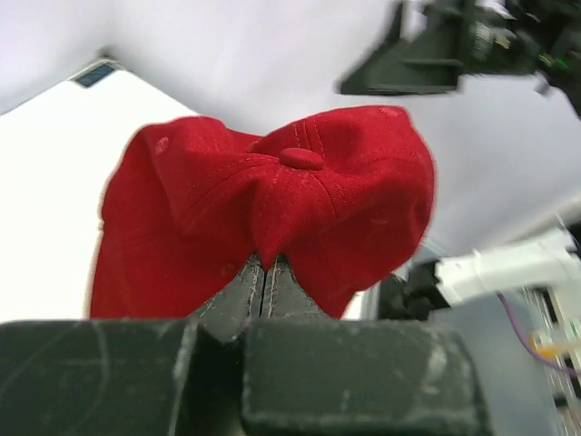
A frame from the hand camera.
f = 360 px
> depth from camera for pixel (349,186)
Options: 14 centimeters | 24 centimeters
14 centimeters
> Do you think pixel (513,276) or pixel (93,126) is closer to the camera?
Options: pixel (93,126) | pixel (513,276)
pixel (513,276)
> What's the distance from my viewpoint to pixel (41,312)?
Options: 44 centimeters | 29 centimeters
44 centimeters
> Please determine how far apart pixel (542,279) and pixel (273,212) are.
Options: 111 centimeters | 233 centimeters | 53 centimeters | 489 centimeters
53 centimeters
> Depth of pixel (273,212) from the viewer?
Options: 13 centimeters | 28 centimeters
13 centimeters
